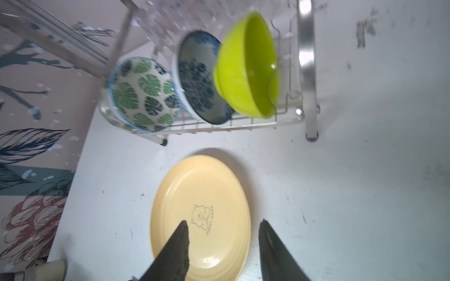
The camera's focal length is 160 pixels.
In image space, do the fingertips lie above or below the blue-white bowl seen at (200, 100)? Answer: below
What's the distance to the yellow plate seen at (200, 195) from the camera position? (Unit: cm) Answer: 28.1 centimetres
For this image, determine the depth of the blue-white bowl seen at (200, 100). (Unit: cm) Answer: 21.1 centimetres
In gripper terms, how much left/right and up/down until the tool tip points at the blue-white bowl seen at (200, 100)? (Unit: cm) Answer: left: 2.9 centimetres and up: 3.5 centimetres
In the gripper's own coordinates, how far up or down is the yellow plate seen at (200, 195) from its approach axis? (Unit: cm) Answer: down: 12.4 centimetres
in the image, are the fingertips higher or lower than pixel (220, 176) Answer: lower
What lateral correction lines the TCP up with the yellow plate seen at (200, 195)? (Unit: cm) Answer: left: 3.9 centimetres
